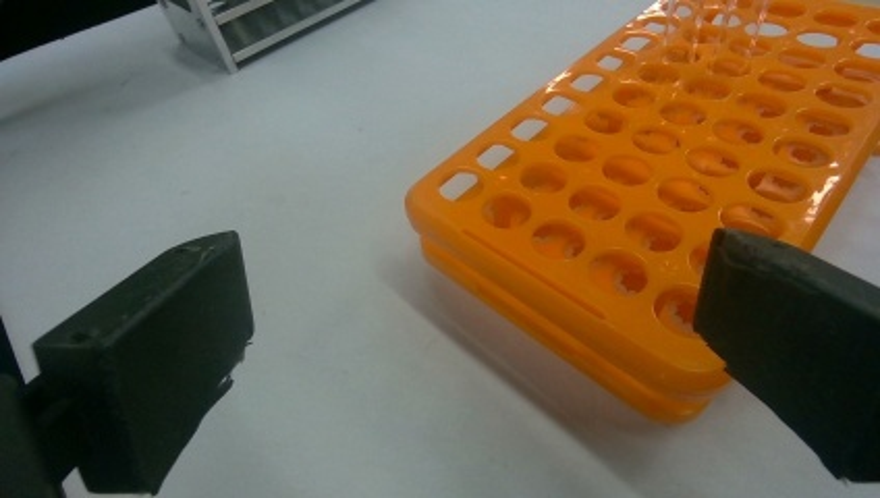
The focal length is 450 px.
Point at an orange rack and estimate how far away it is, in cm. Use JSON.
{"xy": [700, 129], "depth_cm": 18.1}
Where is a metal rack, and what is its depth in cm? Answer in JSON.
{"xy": [227, 28], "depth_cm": 34.6}
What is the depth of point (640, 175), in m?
0.17
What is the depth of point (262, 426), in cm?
17.3
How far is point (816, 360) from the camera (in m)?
0.07
